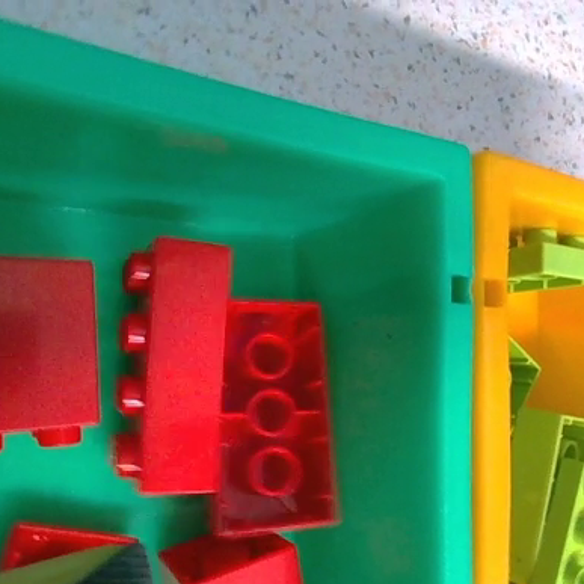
Q1. Assuming the light green lego @ (568, 577) and the red lego @ (11, 320) were identical in real size, which would cover fewer pixels, the red lego @ (11, 320) or the light green lego @ (568, 577)?
A1. the light green lego

Q2. Relative to the light green lego @ (568, 577), does the gripper go toward or away from it when sliding slightly left in the camera's view?
A2. away from

Q3. As the wrist camera sees it, which direction, right or left, takes the gripper away from contact with the red lego @ (11, 320)?
A3. right

Q4. In an unmirrored copy of the camera image, which side of the light green lego @ (568, 577) would the red lego @ (11, 320) appear on: right or left?
A4. left

